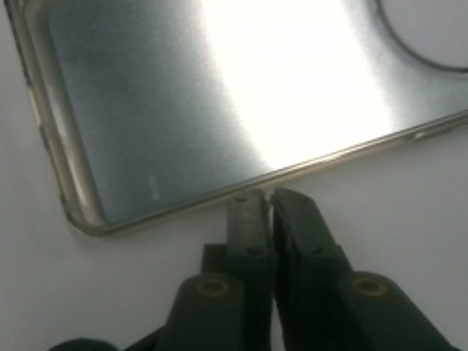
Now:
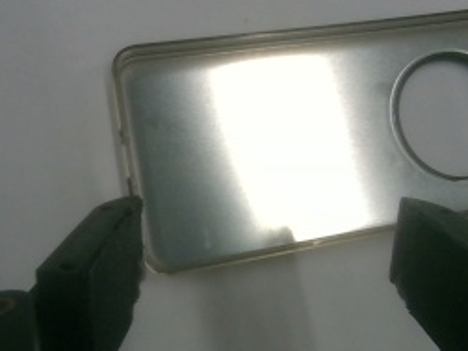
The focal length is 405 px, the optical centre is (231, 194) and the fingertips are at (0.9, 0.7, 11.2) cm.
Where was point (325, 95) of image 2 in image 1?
out of view
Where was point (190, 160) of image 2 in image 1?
[125, 96]
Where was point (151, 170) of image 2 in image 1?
[74, 113]
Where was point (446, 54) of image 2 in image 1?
out of view
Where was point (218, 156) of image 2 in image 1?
[159, 87]
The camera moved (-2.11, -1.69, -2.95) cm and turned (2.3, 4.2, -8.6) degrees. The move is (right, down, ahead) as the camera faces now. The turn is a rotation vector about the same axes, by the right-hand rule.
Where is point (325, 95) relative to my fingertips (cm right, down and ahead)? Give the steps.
In image 1: out of view, so can't triangulate
Depth ≈ 15.7 cm
Right of the camera = (x − centre x) × depth / focal length = (325 − 231) × 15.7 / 405 = 3.6 cm
Down from the camera = (y − centre y) × depth / focal length = (95 − 194) × 15.7 / 405 = -3.8 cm
From the fingertips = (right, down, depth) − fingertips = (3.6, -3.8, 15.7) − (0.9, 0.7, 11.2) = (2.7, -4.5, 4.5) cm
Between the fingers? no
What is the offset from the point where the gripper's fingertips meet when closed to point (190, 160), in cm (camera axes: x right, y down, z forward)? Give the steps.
In image 1: (125, 96)
Lens distortion: small
Without the rotation = (125, 96) rotated by (-2.3, -4.2, 8.6) degrees = (109, 94)
Parallax in x = 109 − 190 = -81 px
Pixels from centre = 109 − 231 = -122 px
Depth = (focal length × move right − pixels from centre × move ahead) / parallax = (405 × (-2.11) − (-122) × (-2.95)) / (-81) = (-854.55 − 359.9) / (-81) = -1214.45 / (-81) = 15.0 cm
Right of the camera = (x − centre x) × depth / focal length = (190 − 231) × 15.0 / 405 = -1.5 cm
Down from the camera = (y − centre y) × depth / focal length = (160 − 194) × 15.0 / 405 = -1.3 cm
From the fingertips = (right, down, depth) − fingertips = (-1.5, -1.3, 15.0) − (0.9, 0.7, 11.2) = (-2.4, -2.0, 3.8) cm
Between the fingers? no
